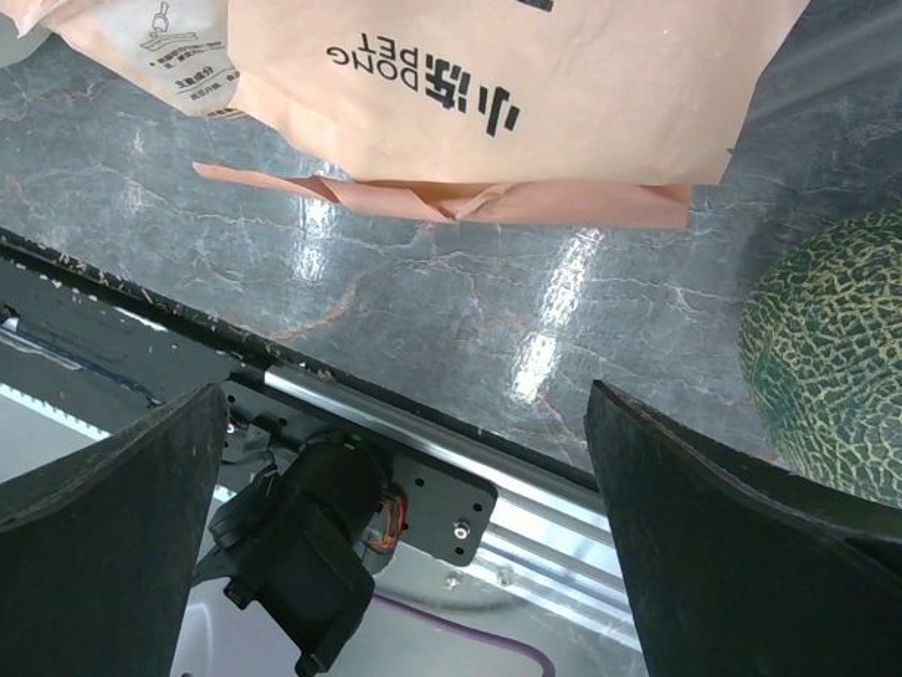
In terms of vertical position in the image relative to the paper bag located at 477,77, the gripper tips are further down.
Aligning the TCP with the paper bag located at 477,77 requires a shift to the right.
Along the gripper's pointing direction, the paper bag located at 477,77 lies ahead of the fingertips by 7.6 cm.
